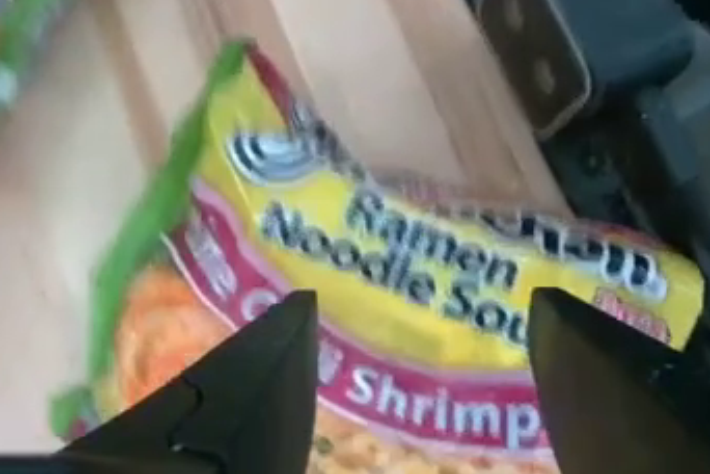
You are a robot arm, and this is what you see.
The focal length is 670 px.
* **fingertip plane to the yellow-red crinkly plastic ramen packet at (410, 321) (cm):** 2.9
